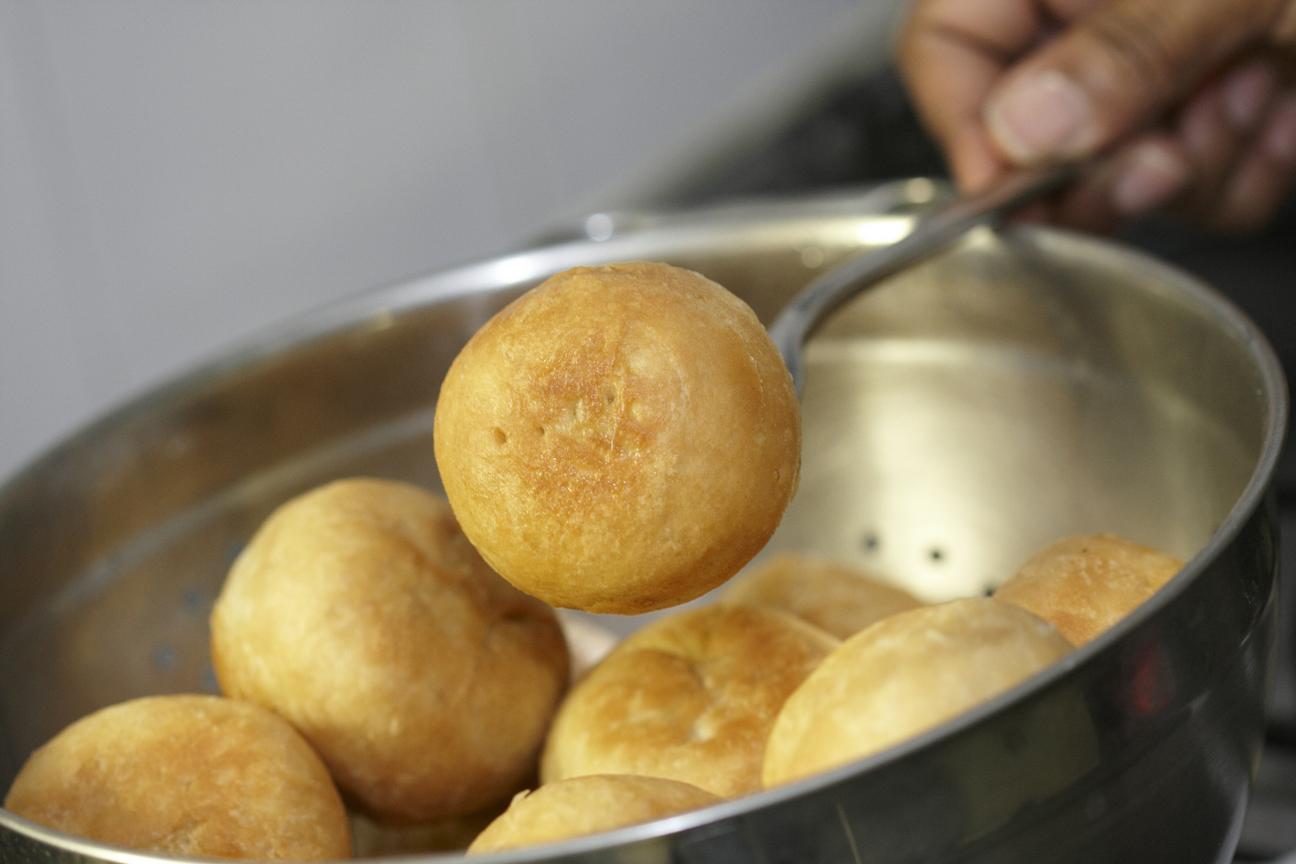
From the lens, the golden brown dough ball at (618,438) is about 31.2 centimeters away.
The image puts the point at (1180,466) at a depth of 38.5 centimeters.
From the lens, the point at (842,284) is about 39.9 centimeters away.
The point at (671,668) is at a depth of 36.0 centimeters.
